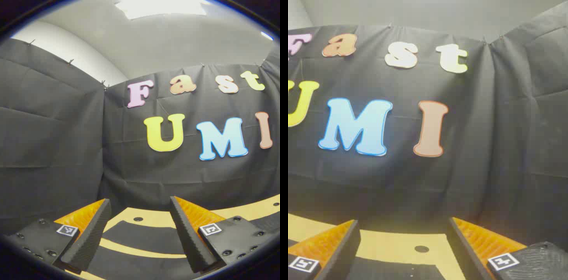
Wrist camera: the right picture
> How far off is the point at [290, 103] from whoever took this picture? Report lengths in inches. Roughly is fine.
~31in
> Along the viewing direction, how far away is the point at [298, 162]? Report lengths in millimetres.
~753mm
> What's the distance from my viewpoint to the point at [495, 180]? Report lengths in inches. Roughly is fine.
~33in
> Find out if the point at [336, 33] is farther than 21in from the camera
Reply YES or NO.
YES
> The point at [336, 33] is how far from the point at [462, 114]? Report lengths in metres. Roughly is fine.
~1.03m
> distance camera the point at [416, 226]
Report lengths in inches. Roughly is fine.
~32in
